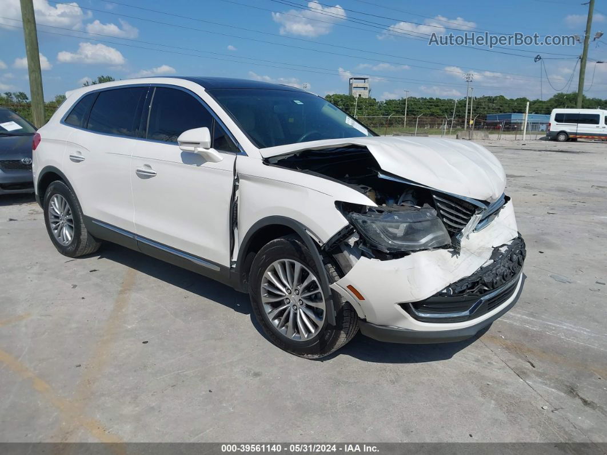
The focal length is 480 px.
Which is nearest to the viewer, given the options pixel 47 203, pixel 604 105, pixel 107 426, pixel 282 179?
pixel 107 426

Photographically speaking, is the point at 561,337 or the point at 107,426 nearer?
the point at 107,426

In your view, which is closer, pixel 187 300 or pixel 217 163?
pixel 217 163

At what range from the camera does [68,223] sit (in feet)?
17.2

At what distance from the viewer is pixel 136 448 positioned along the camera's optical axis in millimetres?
2467

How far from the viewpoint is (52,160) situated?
515cm

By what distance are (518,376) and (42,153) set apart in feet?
16.9

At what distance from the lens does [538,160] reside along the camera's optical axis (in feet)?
60.0

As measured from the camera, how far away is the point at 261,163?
3328mm

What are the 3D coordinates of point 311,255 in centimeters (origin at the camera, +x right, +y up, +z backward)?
(5, -17, -297)

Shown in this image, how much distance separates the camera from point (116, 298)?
4.34 metres

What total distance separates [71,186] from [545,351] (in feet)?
15.2

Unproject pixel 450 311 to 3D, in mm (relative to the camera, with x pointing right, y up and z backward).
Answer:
(874, -496, -2850)

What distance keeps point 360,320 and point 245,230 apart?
1047 millimetres

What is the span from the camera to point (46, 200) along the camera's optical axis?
5418 mm

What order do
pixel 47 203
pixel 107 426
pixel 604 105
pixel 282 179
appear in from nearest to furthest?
pixel 107 426 < pixel 282 179 < pixel 47 203 < pixel 604 105

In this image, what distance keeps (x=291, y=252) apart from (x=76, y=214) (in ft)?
9.84

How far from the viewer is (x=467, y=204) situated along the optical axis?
3.12 metres

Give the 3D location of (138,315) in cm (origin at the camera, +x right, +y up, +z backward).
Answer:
(-138, -73, -400)

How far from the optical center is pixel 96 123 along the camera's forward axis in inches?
189

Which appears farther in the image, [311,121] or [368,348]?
[311,121]

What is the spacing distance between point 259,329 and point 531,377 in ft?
6.41

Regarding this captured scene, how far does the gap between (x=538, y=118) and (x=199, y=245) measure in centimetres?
5688
